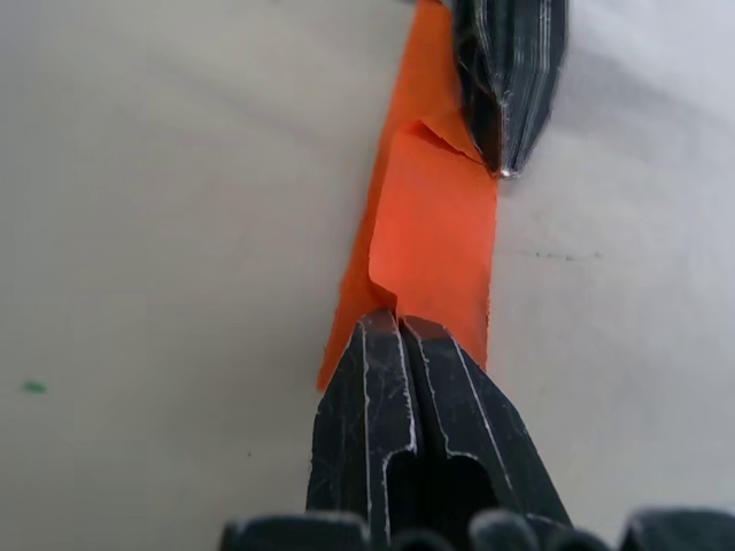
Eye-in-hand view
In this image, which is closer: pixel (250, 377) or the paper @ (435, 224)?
pixel (250, 377)
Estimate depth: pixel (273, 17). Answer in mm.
123 mm
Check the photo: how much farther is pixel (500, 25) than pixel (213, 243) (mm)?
32 mm
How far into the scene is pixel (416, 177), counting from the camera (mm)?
121 mm
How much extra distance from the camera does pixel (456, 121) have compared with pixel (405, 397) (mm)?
67 mm
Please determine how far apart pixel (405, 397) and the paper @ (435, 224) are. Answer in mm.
61 mm
